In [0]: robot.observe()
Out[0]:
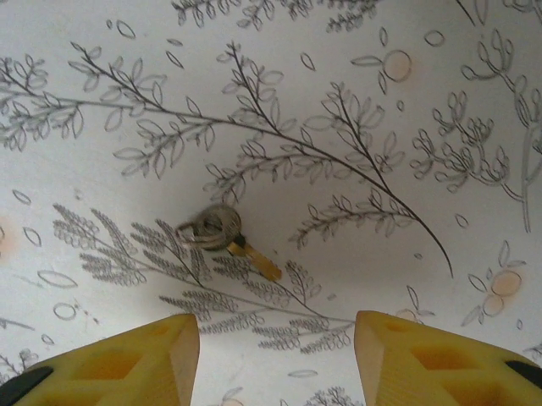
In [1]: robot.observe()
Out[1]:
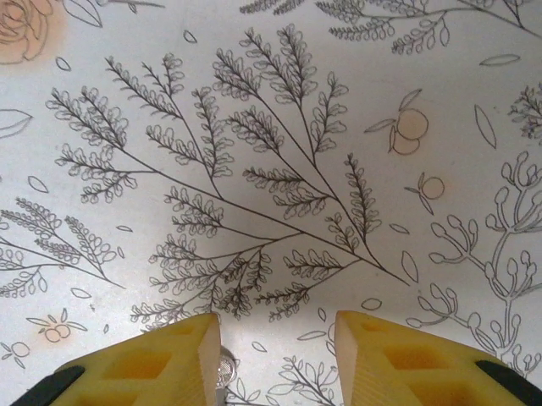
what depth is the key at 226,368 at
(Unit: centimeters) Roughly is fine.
11 cm
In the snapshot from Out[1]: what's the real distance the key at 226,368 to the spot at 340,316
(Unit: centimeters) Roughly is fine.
5 cm
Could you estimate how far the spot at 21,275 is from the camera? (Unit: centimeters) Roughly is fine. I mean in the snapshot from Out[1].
11 cm
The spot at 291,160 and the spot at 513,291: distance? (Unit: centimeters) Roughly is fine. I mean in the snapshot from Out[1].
8 cm
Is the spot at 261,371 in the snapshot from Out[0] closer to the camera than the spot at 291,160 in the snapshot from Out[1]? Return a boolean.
false
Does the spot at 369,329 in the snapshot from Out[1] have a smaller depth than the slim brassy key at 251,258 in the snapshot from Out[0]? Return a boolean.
true
